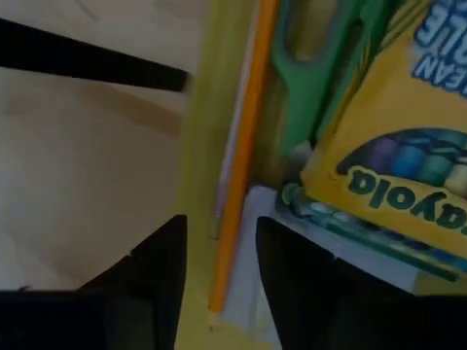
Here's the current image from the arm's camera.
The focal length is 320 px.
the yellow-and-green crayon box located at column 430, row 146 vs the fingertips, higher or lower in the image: higher
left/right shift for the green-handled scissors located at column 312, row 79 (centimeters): right by 3.6
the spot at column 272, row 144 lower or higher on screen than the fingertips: higher
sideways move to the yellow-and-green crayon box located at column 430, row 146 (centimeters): right by 6.0
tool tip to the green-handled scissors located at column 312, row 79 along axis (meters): 0.039
